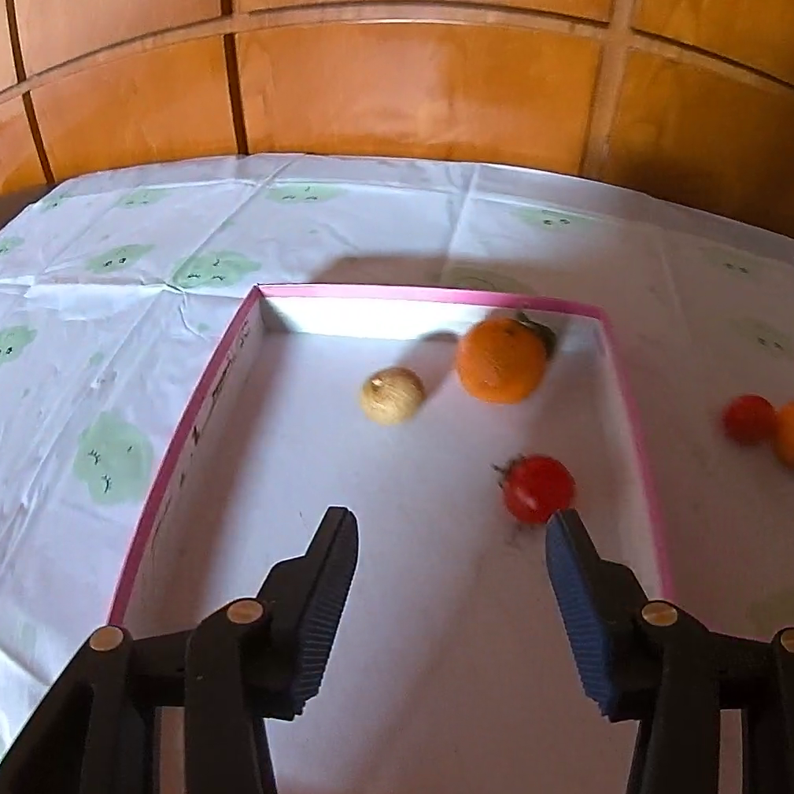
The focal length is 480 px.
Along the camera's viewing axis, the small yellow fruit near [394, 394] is 20.6 centimeters out.
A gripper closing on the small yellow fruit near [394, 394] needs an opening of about 2.8 centimeters.
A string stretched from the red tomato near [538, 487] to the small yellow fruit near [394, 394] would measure 7.3 centimeters.
